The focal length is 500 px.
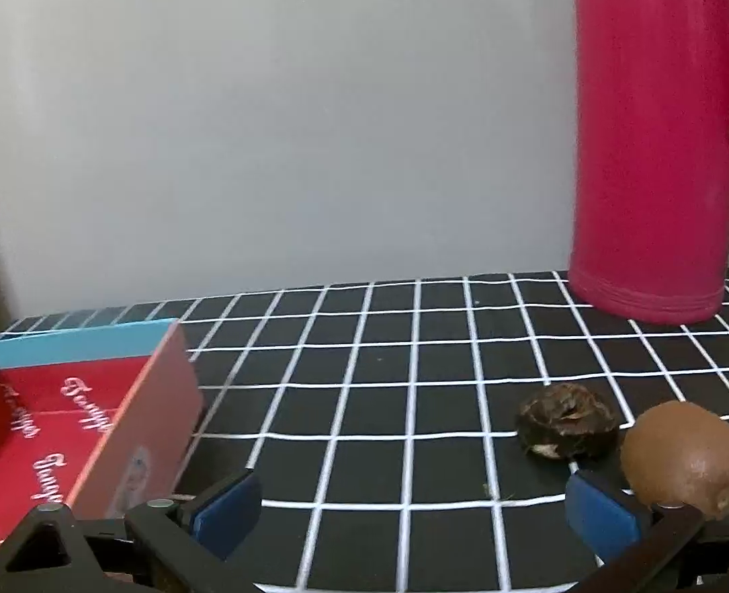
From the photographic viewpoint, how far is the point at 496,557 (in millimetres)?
172

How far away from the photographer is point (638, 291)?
12.59 inches

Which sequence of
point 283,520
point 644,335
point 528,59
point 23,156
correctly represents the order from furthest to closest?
point 23,156 → point 528,59 → point 644,335 → point 283,520

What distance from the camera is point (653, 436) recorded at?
0.557ft

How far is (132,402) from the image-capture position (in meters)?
0.199

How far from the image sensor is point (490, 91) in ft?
1.274

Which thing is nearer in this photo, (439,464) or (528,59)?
(439,464)

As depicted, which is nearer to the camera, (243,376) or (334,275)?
(243,376)

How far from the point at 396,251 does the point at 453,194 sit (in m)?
0.072

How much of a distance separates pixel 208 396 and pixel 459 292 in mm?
208

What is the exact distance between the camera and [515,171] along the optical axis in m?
0.411

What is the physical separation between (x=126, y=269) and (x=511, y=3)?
44.6 centimetres

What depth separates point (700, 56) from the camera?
24.2 centimetres

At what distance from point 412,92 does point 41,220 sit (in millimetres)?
420

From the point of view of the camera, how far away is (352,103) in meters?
0.406

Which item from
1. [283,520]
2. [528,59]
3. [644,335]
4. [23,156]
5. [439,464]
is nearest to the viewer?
[283,520]

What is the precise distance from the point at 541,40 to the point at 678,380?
0.959ft

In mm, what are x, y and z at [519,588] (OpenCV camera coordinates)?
(56, 108, 157)

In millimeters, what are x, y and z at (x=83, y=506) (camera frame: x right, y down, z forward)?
(-103, 71, 148)

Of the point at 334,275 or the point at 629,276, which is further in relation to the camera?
the point at 334,275

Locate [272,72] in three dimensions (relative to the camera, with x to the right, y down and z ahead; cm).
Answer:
(-8.3, -19.6, 40.3)

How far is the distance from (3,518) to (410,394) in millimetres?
249

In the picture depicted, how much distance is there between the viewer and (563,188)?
41.0cm
